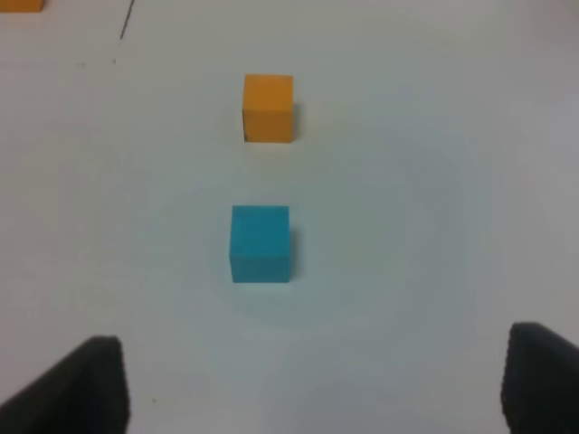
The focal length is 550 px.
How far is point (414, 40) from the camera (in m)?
0.580
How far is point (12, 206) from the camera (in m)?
0.437
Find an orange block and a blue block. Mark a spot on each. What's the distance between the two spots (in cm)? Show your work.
Orange block: at (268, 107), depth ~ 45.3 cm
Blue block: at (259, 243), depth ~ 37.4 cm
Offset in the image plane ~ 10.9 cm
Depth offset = 45.3 - 37.4 = 7.9 cm
Straight-line distance = sqrt(offset in the image plane**2 + depth offset**2) = sqrt(10.9**2 + 7.9**2) = 13.5 cm
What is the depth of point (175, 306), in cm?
39.2
